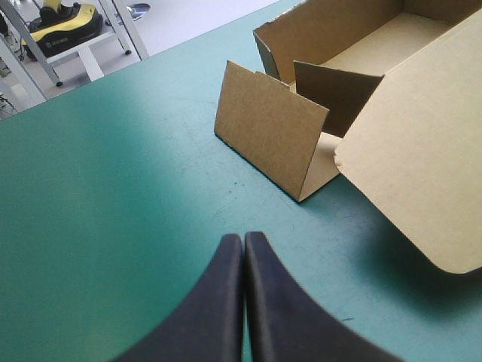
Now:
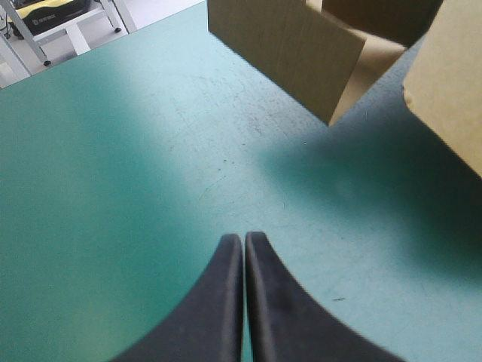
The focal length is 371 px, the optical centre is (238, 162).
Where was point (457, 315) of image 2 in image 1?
[462, 337]
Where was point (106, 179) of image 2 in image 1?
[120, 199]
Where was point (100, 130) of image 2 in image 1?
[115, 152]
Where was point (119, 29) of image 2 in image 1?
[130, 52]
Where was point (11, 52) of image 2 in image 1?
[25, 73]
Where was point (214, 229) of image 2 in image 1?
hidden
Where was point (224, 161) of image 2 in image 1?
[235, 183]
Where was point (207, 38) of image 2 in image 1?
[219, 63]
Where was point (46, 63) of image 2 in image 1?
[58, 84]
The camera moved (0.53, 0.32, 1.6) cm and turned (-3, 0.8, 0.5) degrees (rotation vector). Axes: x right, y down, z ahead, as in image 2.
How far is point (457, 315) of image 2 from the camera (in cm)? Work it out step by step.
In image 1: (462, 337)
Lens distortion: small
Without the rotation = (462, 337) rotated by (3, -0.8, -0.5) degrees = (451, 311)
Parallax in x = 451 − 457 = -6 px, too small to triangulate
Depth by eye ≈ 25.5 cm
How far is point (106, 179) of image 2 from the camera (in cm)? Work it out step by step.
In image 1: (120, 199)
Lens distortion: small
Without the rotation = (120, 199) rotated by (3, -0.8, -0.5) degrees = (115, 181)
Parallax in x = 115 − 106 = 9 px, too small to triangulate
Depth by eye ≈ 43.1 cm
